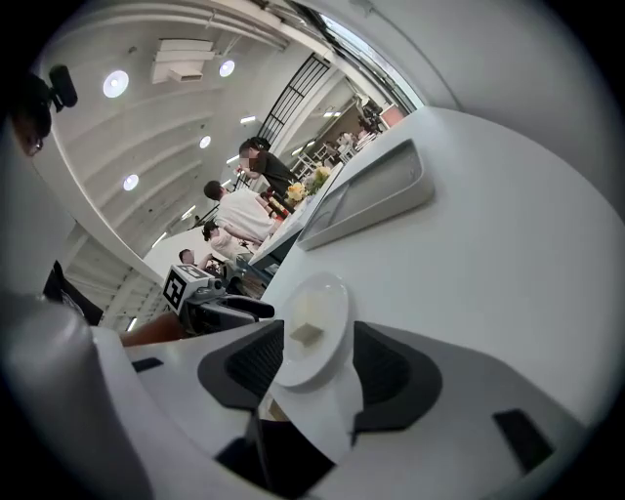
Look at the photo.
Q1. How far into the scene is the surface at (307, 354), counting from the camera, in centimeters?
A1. It's roughly 14.9 centimeters from the lens.

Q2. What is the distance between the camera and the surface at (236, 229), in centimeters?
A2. Looks like 133.7 centimeters.

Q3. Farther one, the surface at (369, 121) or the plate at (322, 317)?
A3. The surface at (369, 121), it's more distant.

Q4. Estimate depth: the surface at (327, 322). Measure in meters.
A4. I'd say 0.164 meters.

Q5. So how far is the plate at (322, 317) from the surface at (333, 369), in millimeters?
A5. It comes to 64 millimeters.

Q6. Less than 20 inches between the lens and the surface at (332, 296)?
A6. yes

